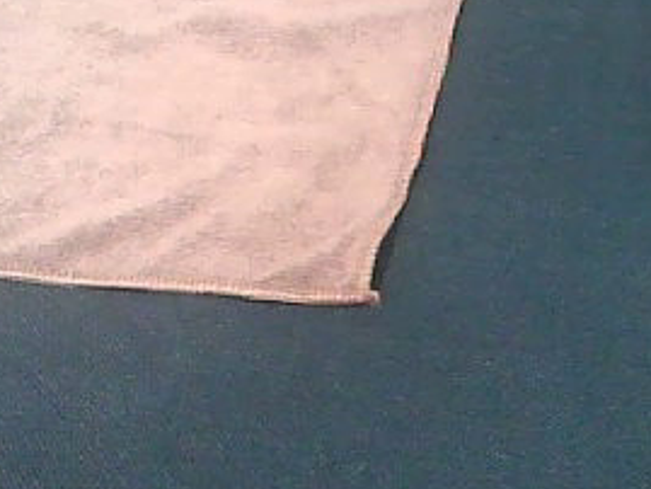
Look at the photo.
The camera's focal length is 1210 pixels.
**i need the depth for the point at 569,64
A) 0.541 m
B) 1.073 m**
A

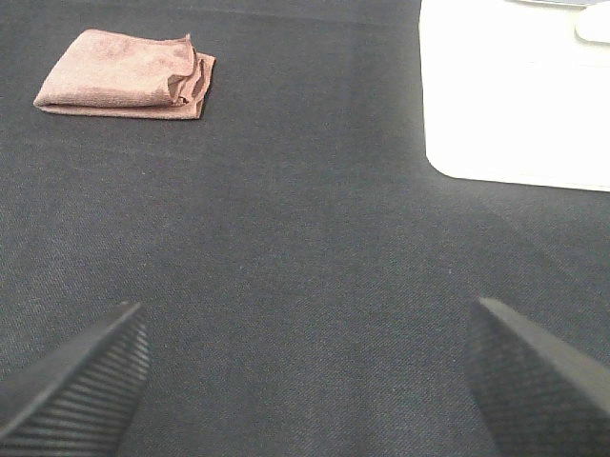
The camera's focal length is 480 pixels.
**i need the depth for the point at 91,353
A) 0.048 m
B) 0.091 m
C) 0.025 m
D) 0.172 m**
B

